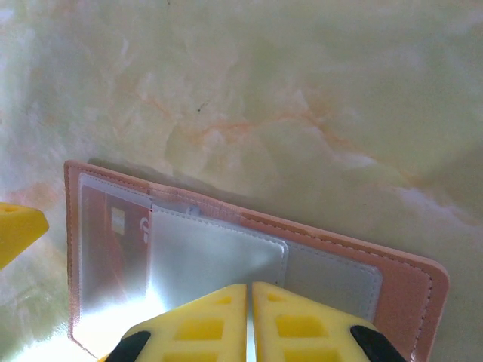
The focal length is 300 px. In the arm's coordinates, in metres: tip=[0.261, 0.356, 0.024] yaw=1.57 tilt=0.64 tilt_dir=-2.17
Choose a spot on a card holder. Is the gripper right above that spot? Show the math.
Card holder: pixel (408, 279)
Going straight down, the gripper lands at: (264, 284)
Offset right in the image ≈ 0.044 m
Offset up in the image ≈ 0.011 m
Image right, in the arm's axes = (cos(yaw), sin(yaw)) = (cos(1.57), sin(1.57)) = (0.001, 1.000)
Image up, in the arm's axes = (-sin(yaw), cos(yaw)) = (-1.000, 0.001)
Move = offset right × image right + offset up × image up = 0.044 × (0.001, 1.000) + 0.011 × (-1.000, 0.001) = (-0.011, 0.044) m
New position = tip + move = (0.261, 0.356) + (-0.011, 0.044) = (0.250, 0.400) m
Distance to move = √((-0.011)² + 0.044²) = 0.045 m
Lined up (within 0.02 m)? 0.045 ≥ 0.02, so no
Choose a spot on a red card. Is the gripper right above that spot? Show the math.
Red card: pixel (113, 241)
Going straight down, the gripper lands at: (264, 284)
Offset right in the image ≈ -0.074 m
Offset up in the image ≈ 0.007 m
Image right, in the arm's axes = (cos(yaw), sin(yaw)) = (cos(1.57), sin(1.57)) = (0.001, 1.000)
Image up, in the arm's axes = (-sin(yaw), cos(yaw)) = (-1.000, 0.001)
Move = offset right × image right + offset up × image up = -0.074 × (0.001, 1.000) + 0.007 × (-1.000, 0.001) = (-0.007, -0.074) m
New position = tip + move = (0.261, 0.356) + (-0.007, -0.074) = (0.254, 0.282) m
Distance to move = √((-0.007)² + (-0.074)²) = 0.074 m
Lined up (within 0.02 m)? 0.074 ≥ 0.02, so no
